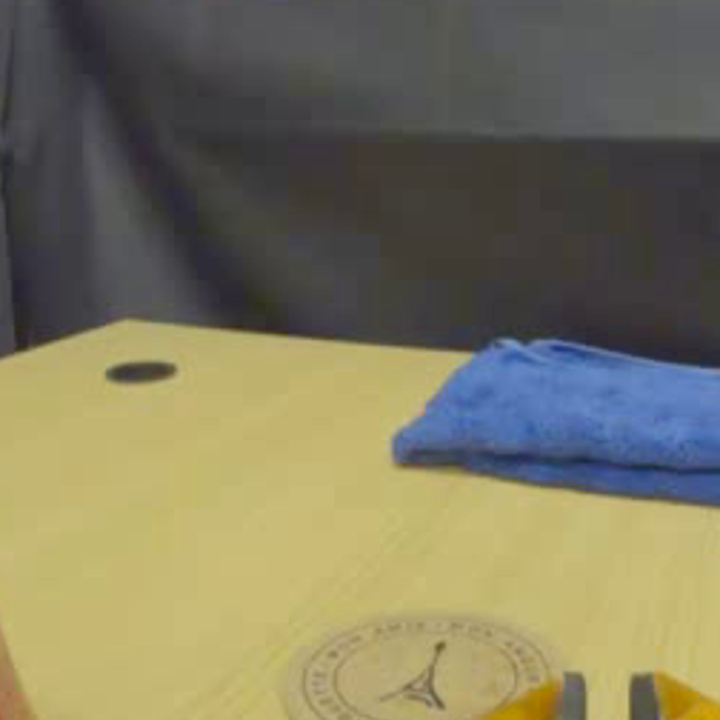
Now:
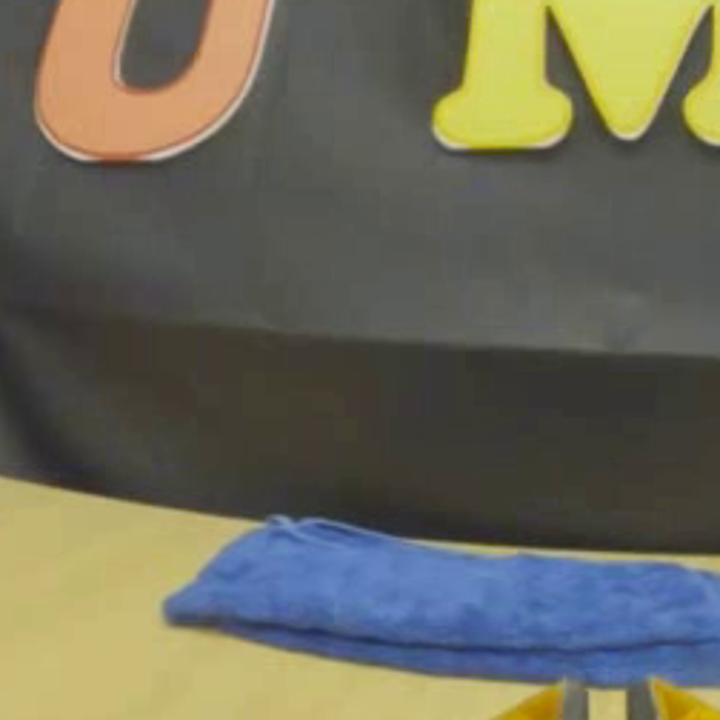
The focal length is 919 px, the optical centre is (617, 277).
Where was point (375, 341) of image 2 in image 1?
[615, 148]
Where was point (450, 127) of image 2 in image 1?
out of view
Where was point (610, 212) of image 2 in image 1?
out of view
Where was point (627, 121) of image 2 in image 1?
out of view
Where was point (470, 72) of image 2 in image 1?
out of view
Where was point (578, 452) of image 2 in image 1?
out of view
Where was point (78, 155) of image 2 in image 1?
out of view
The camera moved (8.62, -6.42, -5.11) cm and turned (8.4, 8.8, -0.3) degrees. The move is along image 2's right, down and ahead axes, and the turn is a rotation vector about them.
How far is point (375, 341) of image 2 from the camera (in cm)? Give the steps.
Same point in image 1: (615, 148)
Lens distortion: too large to triangulate
Estimated depth ≈ 68.3 cm
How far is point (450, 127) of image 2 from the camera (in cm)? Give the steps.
Same point in image 1: out of view, so can't triangulate
Estimated depth ≈ 70.0 cm
